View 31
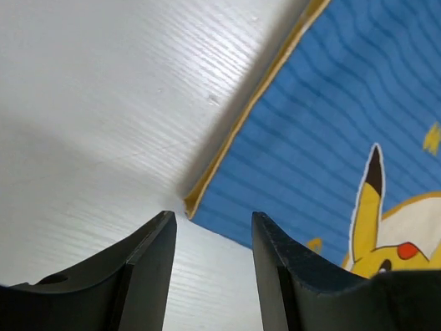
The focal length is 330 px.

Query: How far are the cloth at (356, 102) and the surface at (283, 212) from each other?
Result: 8.8 cm
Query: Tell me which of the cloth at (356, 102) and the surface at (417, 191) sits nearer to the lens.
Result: the cloth at (356, 102)
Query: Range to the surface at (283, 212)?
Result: 22.1 cm
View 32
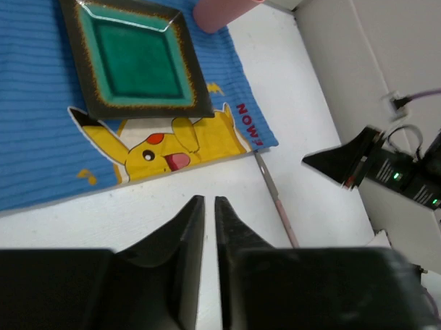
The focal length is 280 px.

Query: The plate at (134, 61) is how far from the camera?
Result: 42.2 cm
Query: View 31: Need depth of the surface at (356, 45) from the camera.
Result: 20.1 cm
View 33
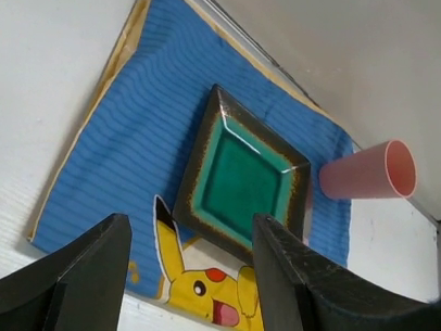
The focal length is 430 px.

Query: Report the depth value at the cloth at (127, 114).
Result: 46.3 cm
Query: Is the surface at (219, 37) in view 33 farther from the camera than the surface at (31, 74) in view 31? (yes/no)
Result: yes
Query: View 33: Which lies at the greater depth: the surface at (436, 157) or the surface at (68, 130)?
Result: the surface at (436, 157)
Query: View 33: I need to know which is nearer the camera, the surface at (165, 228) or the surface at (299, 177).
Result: the surface at (165, 228)
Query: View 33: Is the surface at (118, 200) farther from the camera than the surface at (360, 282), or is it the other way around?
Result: the surface at (118, 200)
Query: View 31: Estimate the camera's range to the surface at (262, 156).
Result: 20.1 cm
